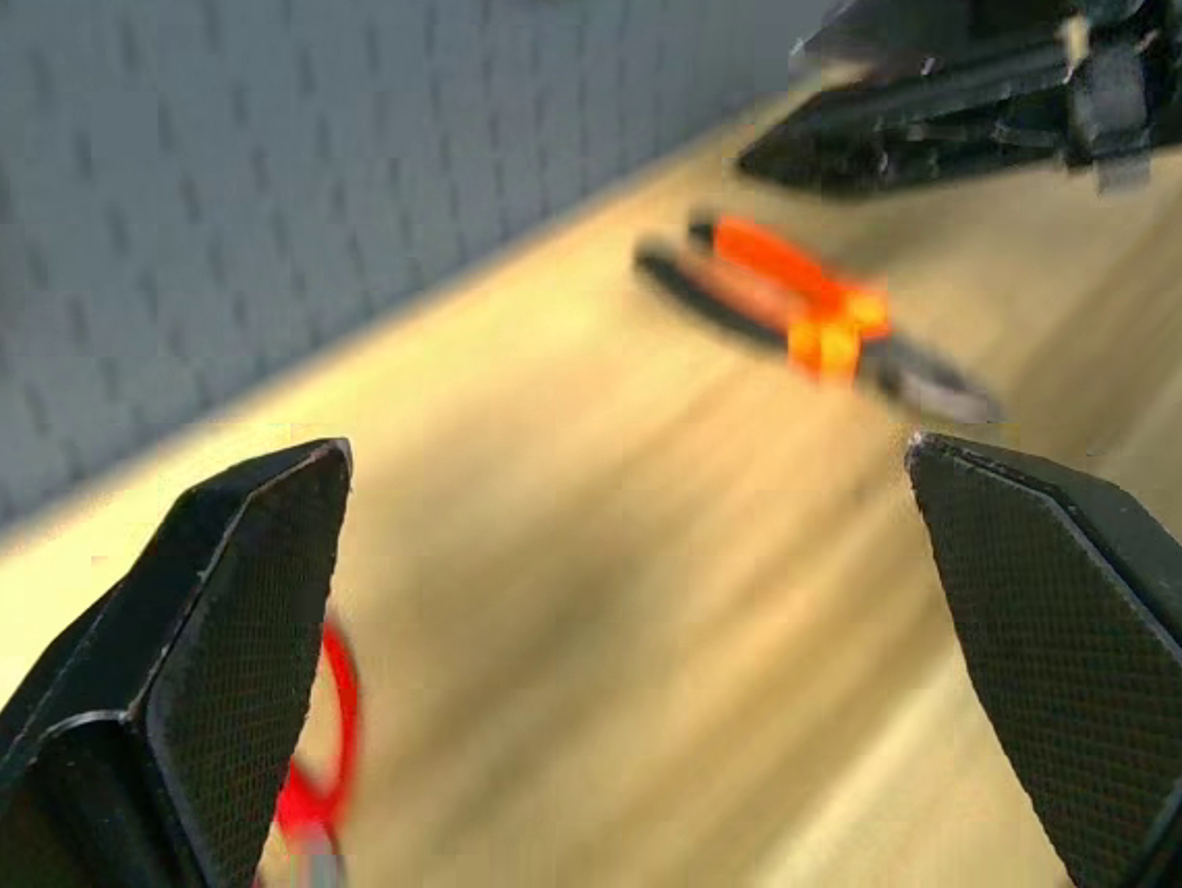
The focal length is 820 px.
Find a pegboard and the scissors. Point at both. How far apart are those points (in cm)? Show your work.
Pegboard: pixel (208, 125), depth: about 26.4 cm
Scissors: pixel (760, 287), depth: about 35.2 cm
Offset in the image plane: about 20.6 cm
Depth offset = 35.2 - 26.4 = 8.8 cm
Total distance = sqrt(offset in the image plane^2 + depth offset^2) = sqrt(20.6^2 + 8.8^2) = 22.4 cm
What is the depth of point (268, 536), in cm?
7.8
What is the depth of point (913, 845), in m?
0.21
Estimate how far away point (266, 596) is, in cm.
7.6
